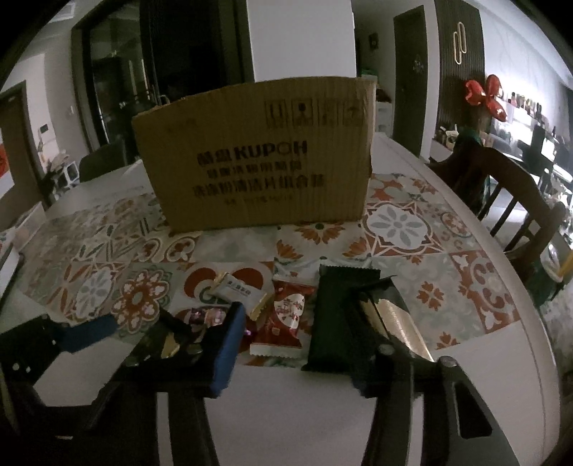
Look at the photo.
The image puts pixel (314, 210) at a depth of 228 millimetres.
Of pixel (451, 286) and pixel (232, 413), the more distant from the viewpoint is pixel (451, 286).
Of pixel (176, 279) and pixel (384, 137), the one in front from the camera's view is pixel (176, 279).
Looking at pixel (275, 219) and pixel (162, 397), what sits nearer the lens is pixel (162, 397).
